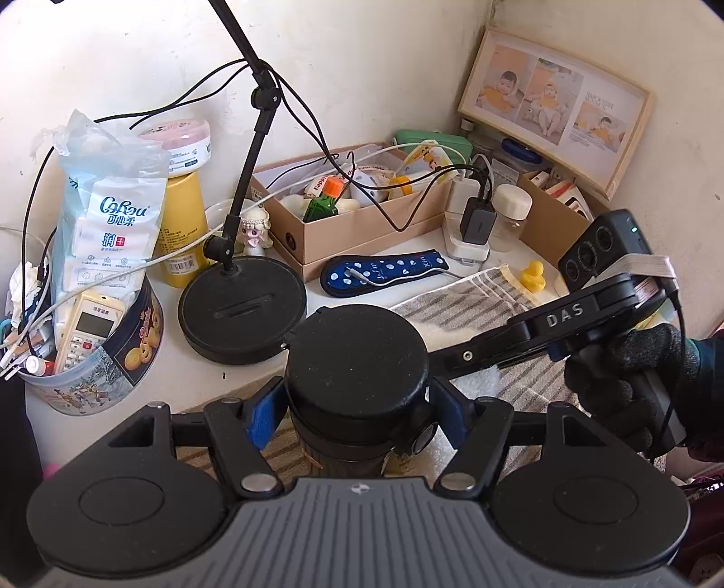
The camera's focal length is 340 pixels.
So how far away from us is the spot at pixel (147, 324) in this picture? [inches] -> around 12.8 in
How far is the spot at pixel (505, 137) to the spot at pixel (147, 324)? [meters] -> around 0.691 m
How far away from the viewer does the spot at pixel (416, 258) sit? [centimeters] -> around 49.2 cm
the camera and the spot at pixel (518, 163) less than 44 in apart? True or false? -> true
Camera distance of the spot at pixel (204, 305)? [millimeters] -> around 369 mm
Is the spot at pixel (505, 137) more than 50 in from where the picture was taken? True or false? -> false
